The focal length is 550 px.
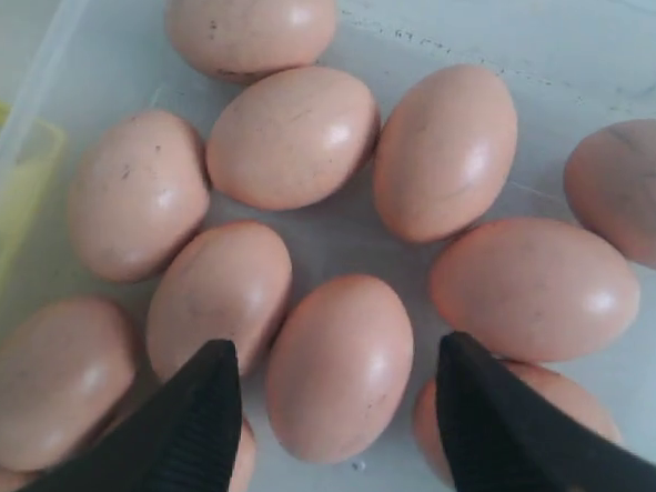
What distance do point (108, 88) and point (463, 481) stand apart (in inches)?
7.81

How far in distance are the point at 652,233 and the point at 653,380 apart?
6.8cm

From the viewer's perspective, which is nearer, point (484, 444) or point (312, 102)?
point (484, 444)

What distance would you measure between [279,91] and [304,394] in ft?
0.301

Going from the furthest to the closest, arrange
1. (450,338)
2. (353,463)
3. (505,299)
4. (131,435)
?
1. (353,463)
2. (505,299)
3. (450,338)
4. (131,435)

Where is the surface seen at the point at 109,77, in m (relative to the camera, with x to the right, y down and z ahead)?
(-0.089, -0.069, 0.223)

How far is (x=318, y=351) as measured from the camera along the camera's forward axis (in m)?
0.160

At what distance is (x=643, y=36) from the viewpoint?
0.206 metres

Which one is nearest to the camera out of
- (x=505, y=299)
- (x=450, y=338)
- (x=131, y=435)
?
(x=131, y=435)

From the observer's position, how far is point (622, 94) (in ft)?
0.660

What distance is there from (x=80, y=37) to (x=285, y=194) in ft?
0.422

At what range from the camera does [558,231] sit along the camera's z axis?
162mm

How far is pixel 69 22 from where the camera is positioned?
0.227m

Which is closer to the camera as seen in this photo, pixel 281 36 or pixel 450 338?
pixel 450 338

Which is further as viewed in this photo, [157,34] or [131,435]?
[157,34]

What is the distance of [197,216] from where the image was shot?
0.591 feet

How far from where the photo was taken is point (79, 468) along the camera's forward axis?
0.241ft

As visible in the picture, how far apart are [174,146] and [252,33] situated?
0.142 feet

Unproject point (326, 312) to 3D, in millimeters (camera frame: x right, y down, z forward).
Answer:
(0, 20, 163)

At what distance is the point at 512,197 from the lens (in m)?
0.201

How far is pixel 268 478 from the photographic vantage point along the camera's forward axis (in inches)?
8.17

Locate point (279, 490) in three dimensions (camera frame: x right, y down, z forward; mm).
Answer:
(-18, 90, 207)

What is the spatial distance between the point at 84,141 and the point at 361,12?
0.400ft
